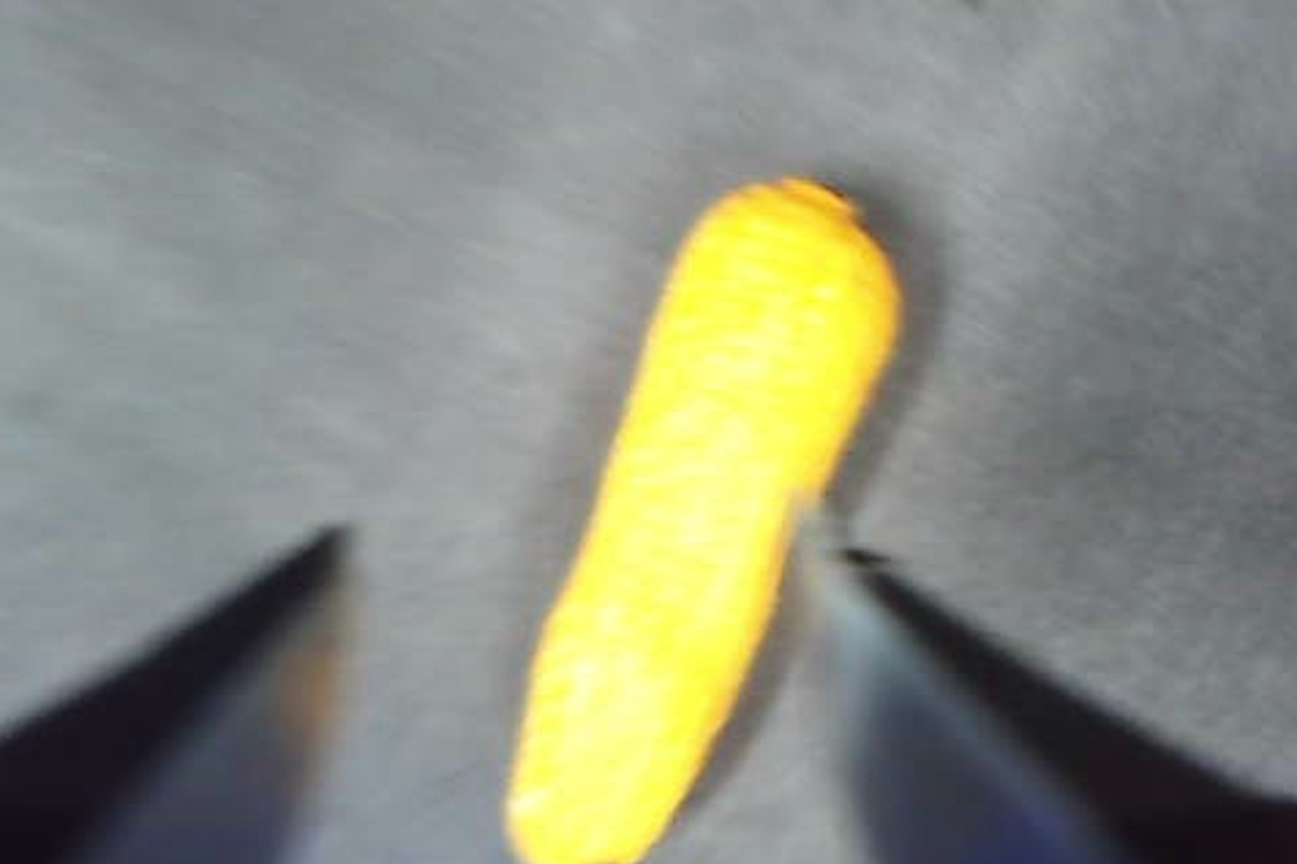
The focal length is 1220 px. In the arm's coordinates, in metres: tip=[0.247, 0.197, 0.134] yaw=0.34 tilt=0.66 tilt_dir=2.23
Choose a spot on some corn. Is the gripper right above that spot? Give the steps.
Corn: at (707, 519)
Where the gripper would land: (698, 587)
Error right in the picture ≈ 0.001 m
Error up in the picture ≈ 0.012 m
Picture right, in the arm's axes = (cos(yaw), sin(yaw)) = (cos(0.34), sin(0.34)) = (0.943, 0.333)
Picture up, in the arm's axes = (-sin(yaw), cos(yaw)) = (-0.333, 0.943)
Move = error right * picture right + error up * picture up = 0.001 * (0.943, 0.333) + 0.012 * (-0.333, 0.943) = (-0.003, 0.012) m
Target = tip + move = (0.247, 0.197) + (-0.003, 0.012) = (0.244, 0.209) m
Distance to move = sqrt((-0.003)^2 + 0.012^2) = 0.012 m
Lined up (within 0.02 m)? 0.012 < 0.02, so yes
